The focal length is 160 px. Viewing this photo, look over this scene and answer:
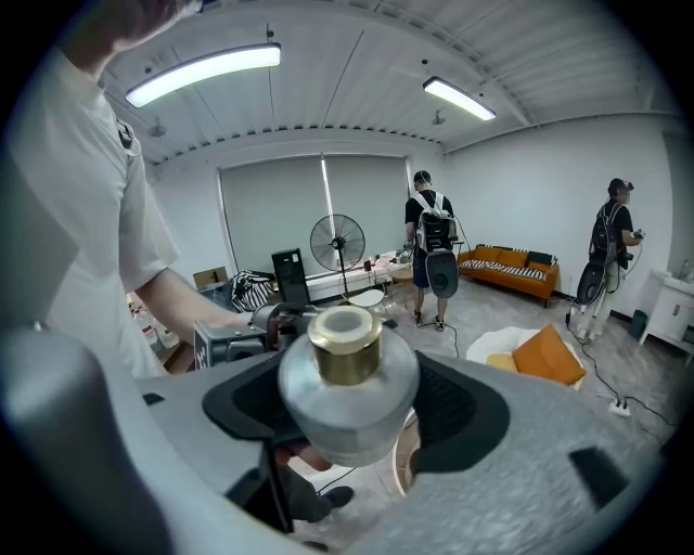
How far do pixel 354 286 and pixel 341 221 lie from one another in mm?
1284

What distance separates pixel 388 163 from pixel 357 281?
2.515m

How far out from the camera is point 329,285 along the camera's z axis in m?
2.929

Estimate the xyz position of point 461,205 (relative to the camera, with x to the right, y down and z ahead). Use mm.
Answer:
(2516, -1528, 3130)

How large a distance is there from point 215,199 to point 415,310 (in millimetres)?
3457

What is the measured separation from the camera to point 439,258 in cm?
138.4

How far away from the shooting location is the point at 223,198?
86.50 inches

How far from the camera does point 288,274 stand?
7.210 feet

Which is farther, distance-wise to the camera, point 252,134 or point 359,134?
point 359,134

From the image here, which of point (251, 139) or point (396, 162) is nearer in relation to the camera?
point (251, 139)

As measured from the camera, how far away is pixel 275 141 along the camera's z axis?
2.043 meters

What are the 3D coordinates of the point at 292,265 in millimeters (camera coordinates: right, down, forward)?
(-798, -110, 2189)

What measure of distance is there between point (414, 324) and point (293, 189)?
2.821 metres

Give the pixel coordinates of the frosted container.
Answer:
[348, 417]

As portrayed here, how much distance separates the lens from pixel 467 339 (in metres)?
1.492

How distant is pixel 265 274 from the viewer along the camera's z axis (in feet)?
7.526

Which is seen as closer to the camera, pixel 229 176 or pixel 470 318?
pixel 470 318

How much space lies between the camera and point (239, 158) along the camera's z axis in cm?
204.1
